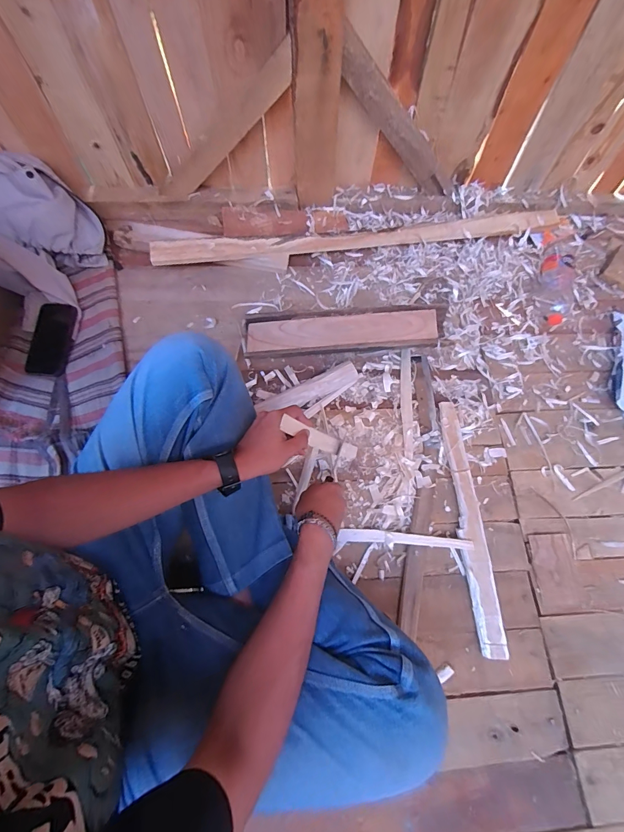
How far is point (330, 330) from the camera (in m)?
0.749
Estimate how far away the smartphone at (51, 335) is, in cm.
75.0
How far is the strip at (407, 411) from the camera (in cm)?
75.7
